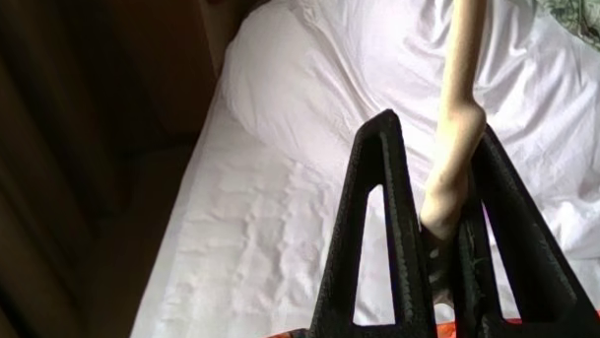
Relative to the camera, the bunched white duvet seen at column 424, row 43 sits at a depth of 0.9 m.
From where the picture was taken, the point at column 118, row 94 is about 2.1 m away.
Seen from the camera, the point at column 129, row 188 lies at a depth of 2.1 m.
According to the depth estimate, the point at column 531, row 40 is 0.9 m from the camera.
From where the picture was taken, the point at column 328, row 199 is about 1.1 m away.
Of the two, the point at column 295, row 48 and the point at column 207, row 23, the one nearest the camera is the point at column 295, row 48.
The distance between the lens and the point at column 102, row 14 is 1.9 m.
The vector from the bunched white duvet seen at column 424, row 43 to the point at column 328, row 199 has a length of 0.3 m.
